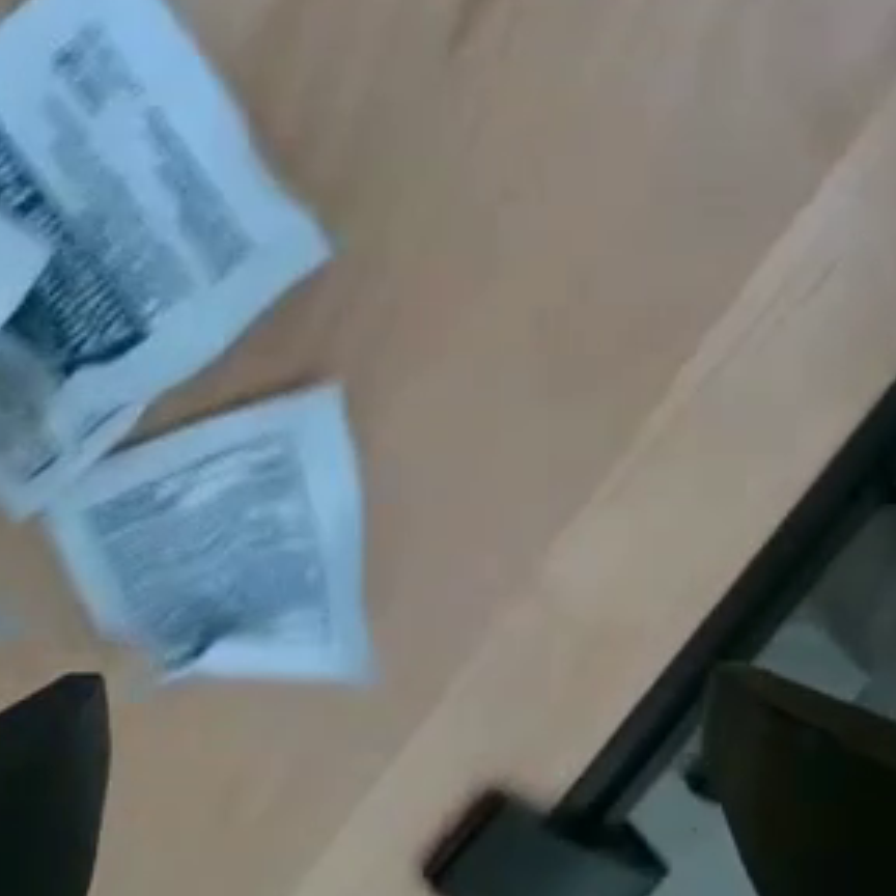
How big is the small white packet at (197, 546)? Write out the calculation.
Physical span ~ 4.6 cm
Endpoints: (63, 558), (360, 533)
Span in pixels = sqrt((360 - 63)**2 + (558 - 533)**2) = 298 px
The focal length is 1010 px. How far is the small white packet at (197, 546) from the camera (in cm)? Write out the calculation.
Distance from the camera = focal length * physical span / span in pixels = 1010 * 4.6 / 298 = 15.6 cm
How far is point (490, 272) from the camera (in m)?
0.154
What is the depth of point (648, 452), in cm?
17.8
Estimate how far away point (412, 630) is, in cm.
17.8
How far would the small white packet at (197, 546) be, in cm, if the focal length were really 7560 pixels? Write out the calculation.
Distance from the camera = focal length * physical span / span in pixels = 7560 * 4.6 / 298 = 116.7 cm
